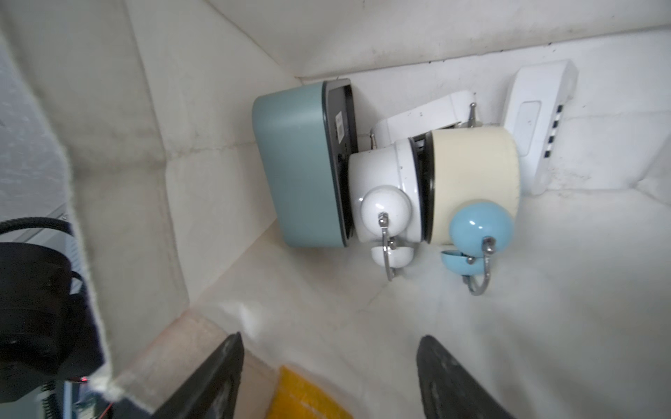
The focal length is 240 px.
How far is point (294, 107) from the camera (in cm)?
12.8
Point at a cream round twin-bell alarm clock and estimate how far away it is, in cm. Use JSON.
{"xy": [472, 170], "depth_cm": 14.7}
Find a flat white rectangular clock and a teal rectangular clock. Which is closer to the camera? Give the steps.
Flat white rectangular clock: at (537, 123), depth ≈ 17.3 cm
Teal rectangular clock: at (290, 163), depth ≈ 13.6 cm
Depths: 13.6 < 17.3
Answer: teal rectangular clock
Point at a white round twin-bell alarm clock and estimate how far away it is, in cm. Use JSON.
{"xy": [381, 166], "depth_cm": 17.5}
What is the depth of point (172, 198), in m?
0.094
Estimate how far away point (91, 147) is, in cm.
6.8
